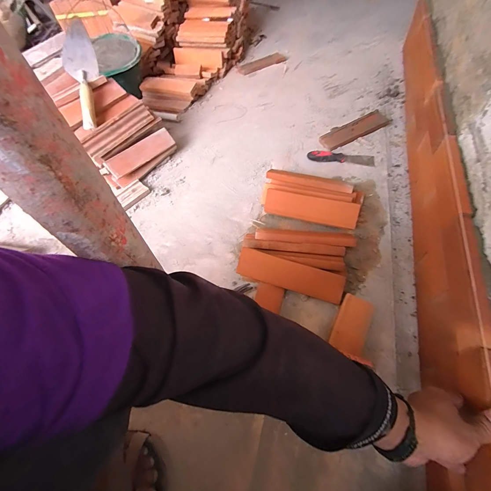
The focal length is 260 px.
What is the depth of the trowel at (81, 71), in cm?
77.9
